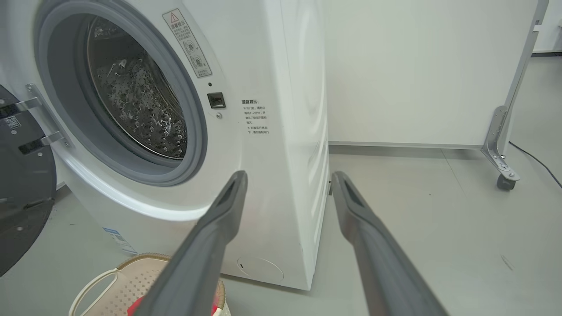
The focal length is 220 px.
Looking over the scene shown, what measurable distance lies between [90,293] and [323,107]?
2.703ft

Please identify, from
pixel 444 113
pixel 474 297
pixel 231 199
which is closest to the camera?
pixel 231 199

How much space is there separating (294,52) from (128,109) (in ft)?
1.397

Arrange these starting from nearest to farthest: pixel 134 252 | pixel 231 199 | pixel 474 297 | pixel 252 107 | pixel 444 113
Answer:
pixel 231 199 → pixel 252 107 → pixel 474 297 → pixel 134 252 → pixel 444 113

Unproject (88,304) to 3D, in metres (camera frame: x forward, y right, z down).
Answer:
(0.541, -0.492, 0.348)

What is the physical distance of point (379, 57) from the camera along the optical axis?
68.2 cm

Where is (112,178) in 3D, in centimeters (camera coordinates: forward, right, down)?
(45.7, -35.2, 1.3)

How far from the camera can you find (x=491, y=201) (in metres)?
0.621

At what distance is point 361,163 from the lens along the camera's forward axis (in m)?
0.877

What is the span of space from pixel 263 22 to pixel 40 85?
435mm

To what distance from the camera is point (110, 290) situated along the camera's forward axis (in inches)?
17.28

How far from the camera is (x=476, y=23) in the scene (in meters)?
0.564

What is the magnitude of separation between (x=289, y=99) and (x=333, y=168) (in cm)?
64.9

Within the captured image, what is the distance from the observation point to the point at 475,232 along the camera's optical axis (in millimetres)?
548

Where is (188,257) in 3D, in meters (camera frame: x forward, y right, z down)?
(0.065, -0.027, 0.026)

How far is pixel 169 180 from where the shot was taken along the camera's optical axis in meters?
0.399

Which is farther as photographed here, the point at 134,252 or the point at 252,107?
the point at 134,252

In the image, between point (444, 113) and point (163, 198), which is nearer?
point (163, 198)

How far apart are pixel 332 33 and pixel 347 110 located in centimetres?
26.2

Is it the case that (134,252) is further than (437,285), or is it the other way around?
(134,252)

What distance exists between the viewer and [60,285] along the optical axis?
0.611 metres

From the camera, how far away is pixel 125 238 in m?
0.574

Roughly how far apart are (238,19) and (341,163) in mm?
765
